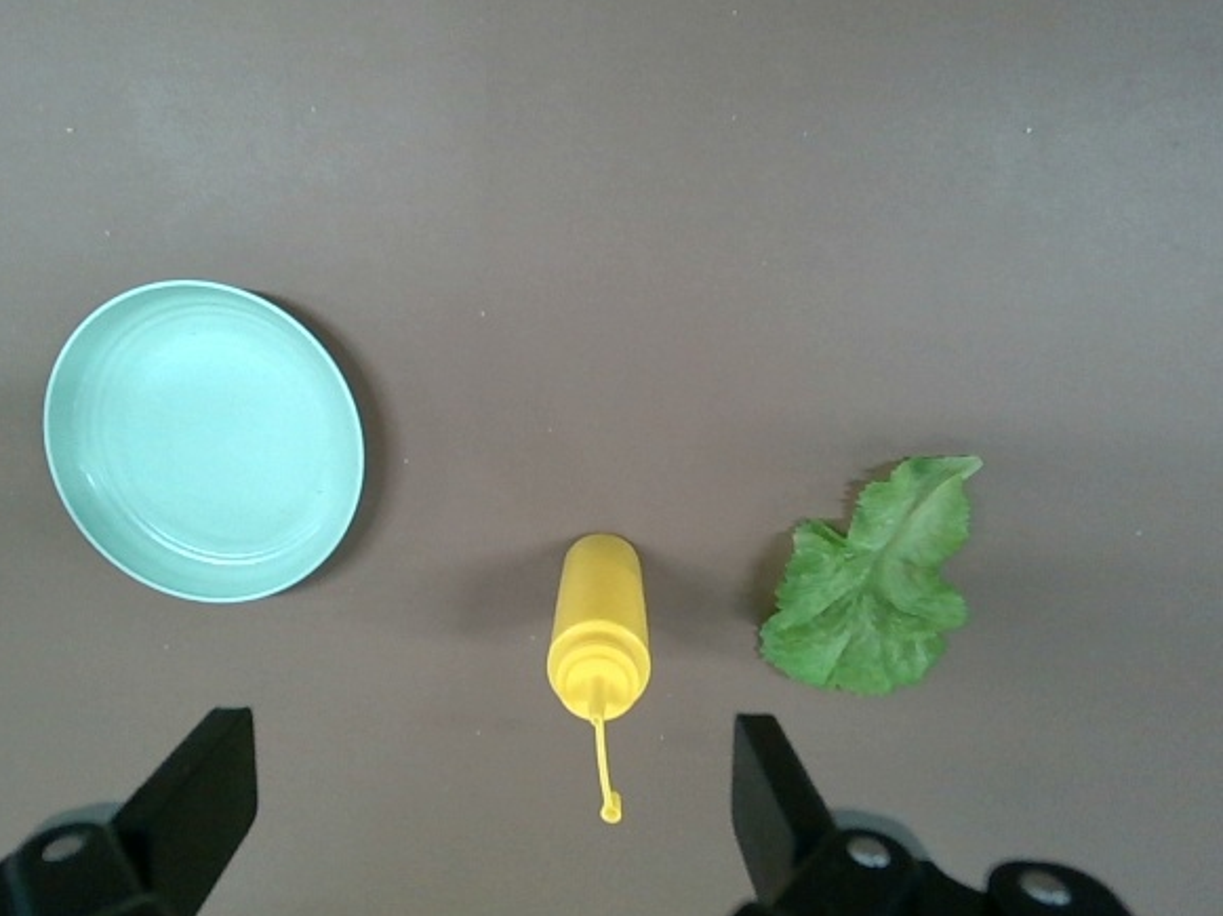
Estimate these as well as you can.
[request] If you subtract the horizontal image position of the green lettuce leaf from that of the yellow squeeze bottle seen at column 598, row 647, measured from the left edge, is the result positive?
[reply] no
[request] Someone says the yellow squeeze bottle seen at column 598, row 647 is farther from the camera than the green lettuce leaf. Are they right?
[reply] no
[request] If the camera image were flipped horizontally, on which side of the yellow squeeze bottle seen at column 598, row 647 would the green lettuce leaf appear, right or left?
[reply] left
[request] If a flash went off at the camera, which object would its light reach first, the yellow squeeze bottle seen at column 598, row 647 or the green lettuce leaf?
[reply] the yellow squeeze bottle
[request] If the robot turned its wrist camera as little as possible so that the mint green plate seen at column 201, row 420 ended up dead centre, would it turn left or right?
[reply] left
